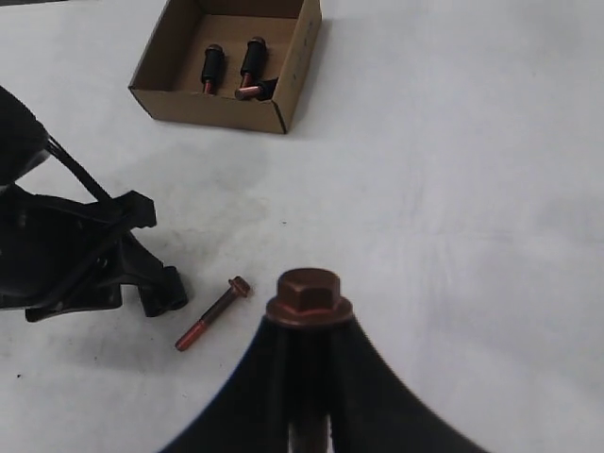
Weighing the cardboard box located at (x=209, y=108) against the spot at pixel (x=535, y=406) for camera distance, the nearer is the spot at pixel (x=535, y=406).
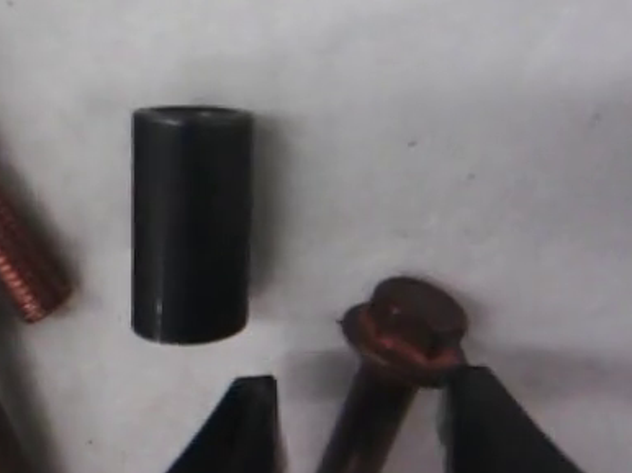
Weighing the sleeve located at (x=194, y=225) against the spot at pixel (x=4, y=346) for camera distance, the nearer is the sleeve located at (x=194, y=225).
